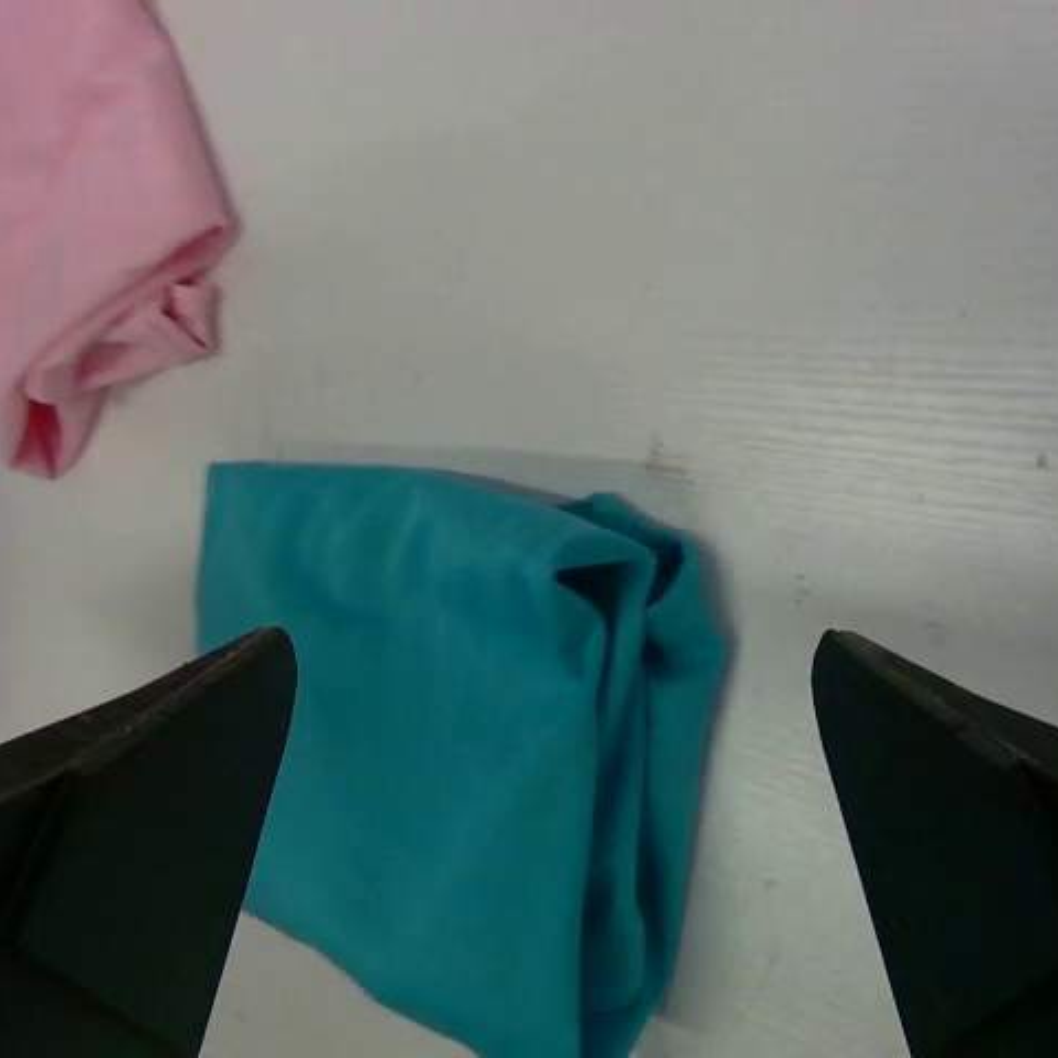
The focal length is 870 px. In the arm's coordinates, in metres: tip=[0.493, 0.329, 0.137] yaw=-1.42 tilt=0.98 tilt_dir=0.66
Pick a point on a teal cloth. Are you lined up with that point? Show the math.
Teal cloth: pixel (481, 825)
Where the gripper would land if it went straight down: (803, 570)
Error right in the picture ≈ -0.078 m
Error up in the picture ≈ -0.078 m
Picture right, in the arm's axes = (cos(yaw), sin(yaw)) = (cos(-1.42), sin(-1.42)) = (0.150, -0.989)
Picture up, in the arm's axes = (-sin(yaw), cos(yaw)) = (0.989, 0.150)
Move = error right · picture right + error up · picture up = -0.078 · (0.150, -0.989) + (-0.078) · (0.989, 0.150) = (-0.089, 0.065) m
Goal = tip + move = (0.493, 0.329) + (-0.089, 0.065) = (0.404, 0.394) m
Length of the move = √((-0.089)² + 0.065²) = 0.110 m
Lined up (within 0.02 m)? 0.110 ≥ 0.02, so no
